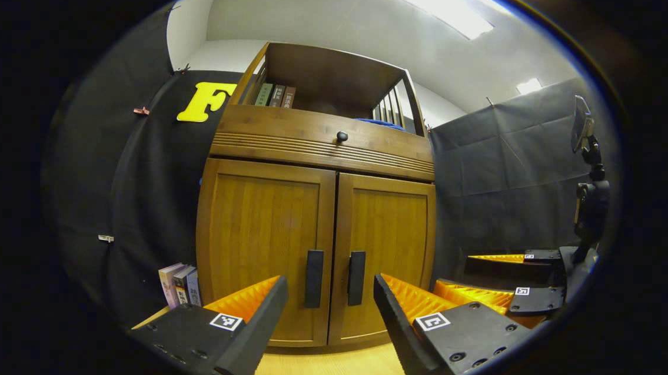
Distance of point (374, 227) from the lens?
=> The camera is 409 millimeters from point (374, 227).
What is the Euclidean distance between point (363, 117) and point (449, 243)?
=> They're about 1051 millimeters apart.
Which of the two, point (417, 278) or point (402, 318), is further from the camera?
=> It would be point (417, 278).
